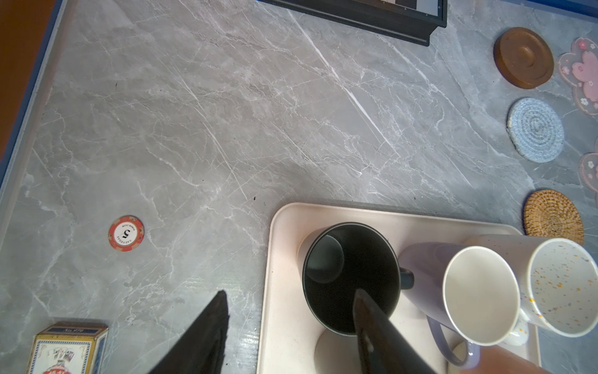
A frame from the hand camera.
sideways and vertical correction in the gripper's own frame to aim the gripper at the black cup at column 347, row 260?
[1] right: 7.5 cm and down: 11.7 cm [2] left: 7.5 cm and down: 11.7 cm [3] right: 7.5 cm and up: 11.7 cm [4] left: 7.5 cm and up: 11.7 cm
1
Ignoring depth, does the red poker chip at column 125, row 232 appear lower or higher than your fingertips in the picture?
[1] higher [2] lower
1
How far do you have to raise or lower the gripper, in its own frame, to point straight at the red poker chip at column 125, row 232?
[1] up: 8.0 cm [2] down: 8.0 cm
2
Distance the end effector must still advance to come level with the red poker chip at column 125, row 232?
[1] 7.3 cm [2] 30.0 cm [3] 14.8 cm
3
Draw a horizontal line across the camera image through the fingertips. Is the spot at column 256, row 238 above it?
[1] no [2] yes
2
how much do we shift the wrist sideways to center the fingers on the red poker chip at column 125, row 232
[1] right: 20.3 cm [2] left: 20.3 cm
2
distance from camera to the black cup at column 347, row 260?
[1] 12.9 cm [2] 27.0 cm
2
